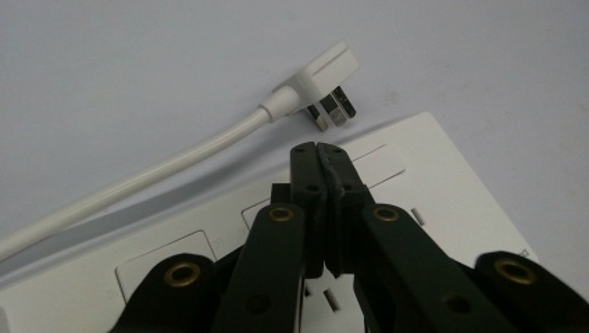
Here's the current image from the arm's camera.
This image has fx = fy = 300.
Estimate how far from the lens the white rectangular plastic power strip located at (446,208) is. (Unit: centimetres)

About 12.9 cm from the camera.

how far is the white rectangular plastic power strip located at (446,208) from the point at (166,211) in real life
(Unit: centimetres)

It's about 12.1 cm.

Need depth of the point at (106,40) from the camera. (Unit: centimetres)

It's roughly 15.8 cm from the lens.

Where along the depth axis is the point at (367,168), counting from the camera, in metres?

Estimated at 0.129 m.

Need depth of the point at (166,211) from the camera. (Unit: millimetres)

It's 130 mm away.

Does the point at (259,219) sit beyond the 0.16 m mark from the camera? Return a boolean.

false

